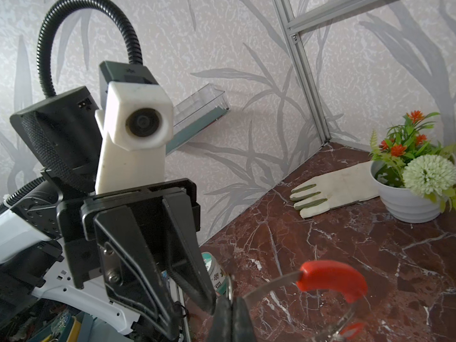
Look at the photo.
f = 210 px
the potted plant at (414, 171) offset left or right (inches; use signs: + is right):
12.2
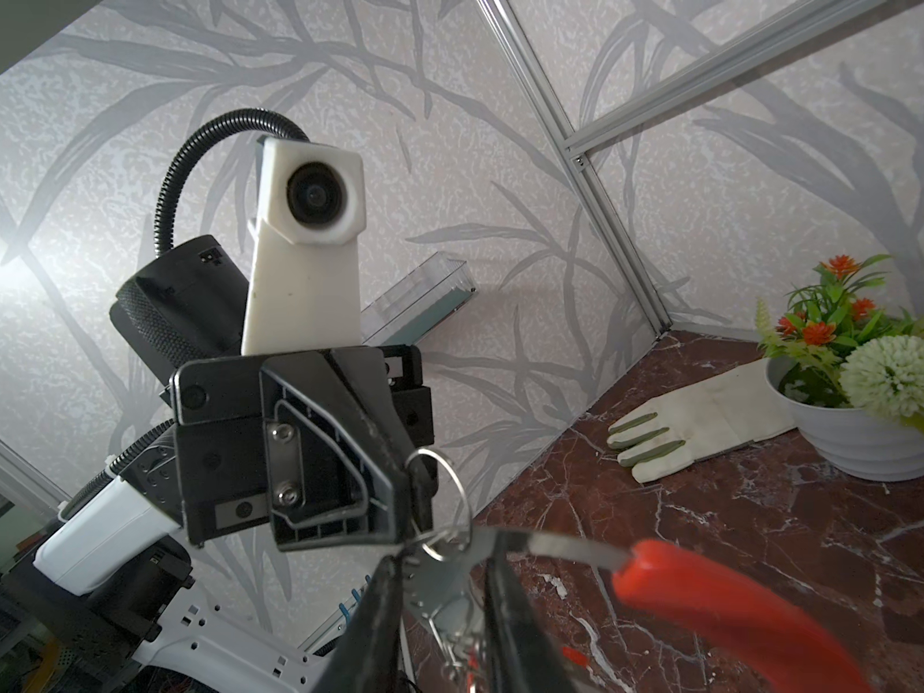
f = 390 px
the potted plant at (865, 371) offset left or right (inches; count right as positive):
13.7
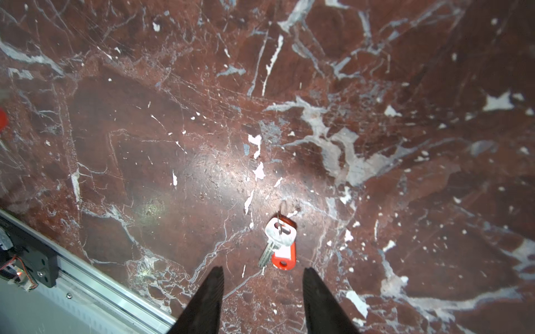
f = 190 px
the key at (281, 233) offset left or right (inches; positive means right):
0.7
